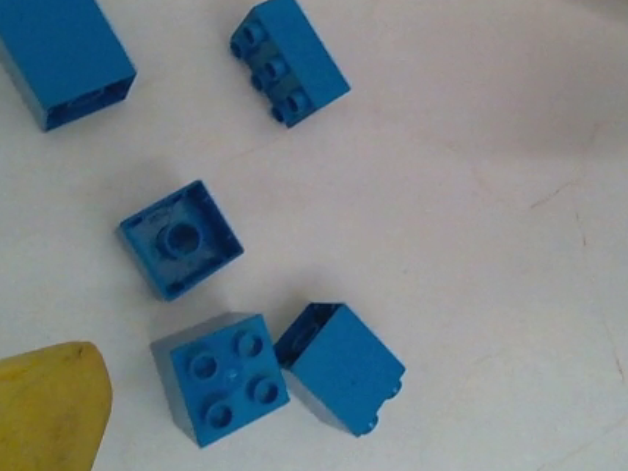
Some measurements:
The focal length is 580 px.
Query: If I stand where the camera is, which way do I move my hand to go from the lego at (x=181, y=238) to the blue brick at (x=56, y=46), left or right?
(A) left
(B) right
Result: A
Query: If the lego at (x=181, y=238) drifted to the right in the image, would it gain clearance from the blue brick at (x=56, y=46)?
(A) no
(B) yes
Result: B
